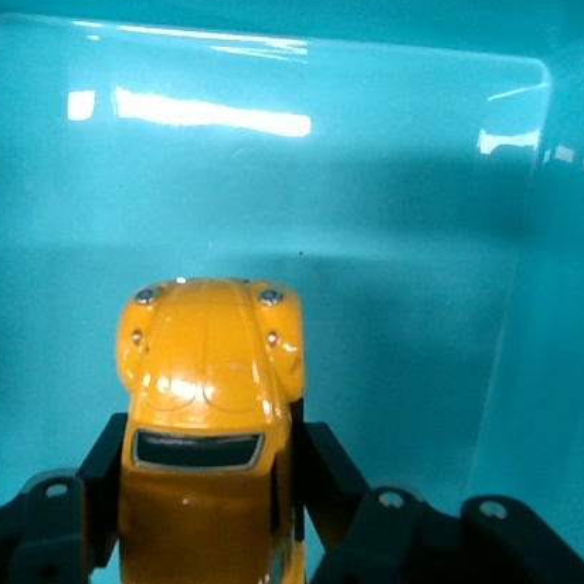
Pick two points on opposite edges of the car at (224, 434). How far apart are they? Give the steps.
Actual span ≈ 3.9 cm
Edges: (124, 434), (291, 434)
Apparent span = 291 − 124 = 167 px
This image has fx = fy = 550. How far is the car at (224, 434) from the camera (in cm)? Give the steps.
Depth = focal length × actual span ÷ apparent span = 550 × 3.9 ÷ 167 = 12.8 cm
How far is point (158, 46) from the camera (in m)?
0.213
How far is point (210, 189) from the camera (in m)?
0.222
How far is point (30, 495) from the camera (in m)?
0.115
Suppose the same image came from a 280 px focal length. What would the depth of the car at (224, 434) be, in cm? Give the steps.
Depth = focal length × actual span ÷ apparent span = 280 × 3.9 ÷ 167 = 6.5 cm
